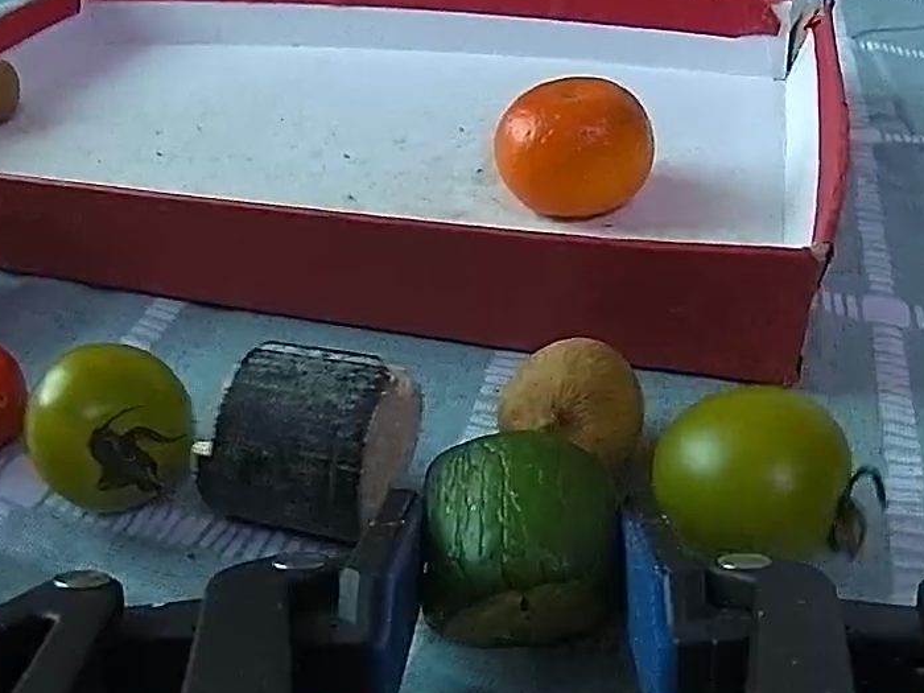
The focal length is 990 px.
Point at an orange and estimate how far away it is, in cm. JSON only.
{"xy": [573, 147], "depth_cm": 26.8}
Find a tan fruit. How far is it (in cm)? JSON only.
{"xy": [573, 397], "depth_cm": 18.3}
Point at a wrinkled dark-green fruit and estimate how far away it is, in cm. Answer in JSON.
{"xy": [520, 539], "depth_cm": 13.0}
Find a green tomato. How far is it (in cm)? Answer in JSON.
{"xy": [751, 473], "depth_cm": 16.2}
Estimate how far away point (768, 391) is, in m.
0.171
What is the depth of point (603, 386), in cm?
18.5
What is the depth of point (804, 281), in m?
0.202
